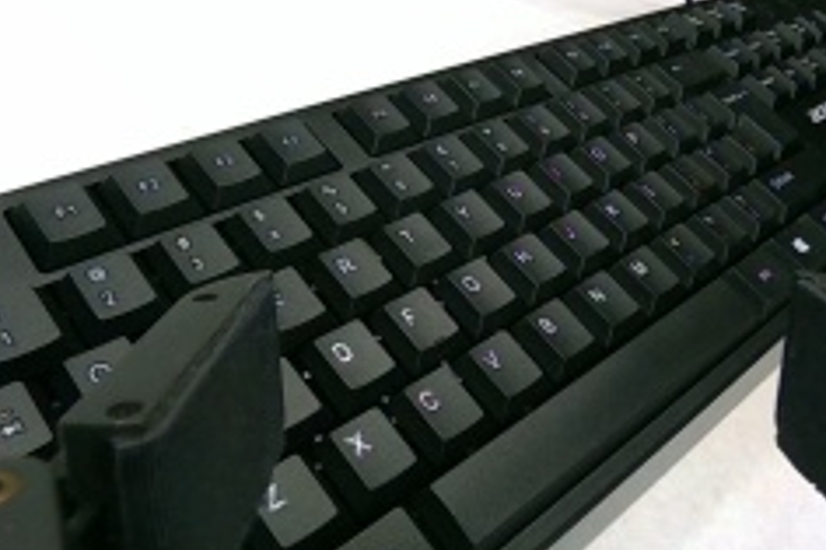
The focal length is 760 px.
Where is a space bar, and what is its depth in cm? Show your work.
Location: (491, 495)
Endpoints: (568, 389), (615, 445)
Span in pixels = √((615 − 568)² + (445 − 389)²) = 73 px
True span ≈ 1.6 cm
Distance from the camera = focal length × true span / span in pixels = 760 × 1.6 / 73 = 16.7 cm
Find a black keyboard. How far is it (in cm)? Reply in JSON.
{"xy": [537, 222], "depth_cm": 20.9}
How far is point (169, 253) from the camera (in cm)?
16.2
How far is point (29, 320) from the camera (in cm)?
14.4
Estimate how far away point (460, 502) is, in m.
0.15
